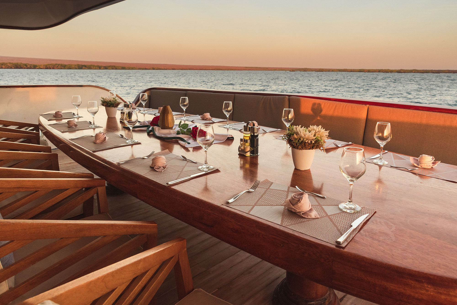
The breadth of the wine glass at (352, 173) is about 2.6 inches.
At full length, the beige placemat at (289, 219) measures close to 16.3 inches.
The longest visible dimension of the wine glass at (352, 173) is 7.4 inches.
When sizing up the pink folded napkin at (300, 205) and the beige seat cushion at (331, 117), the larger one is the beige seat cushion.
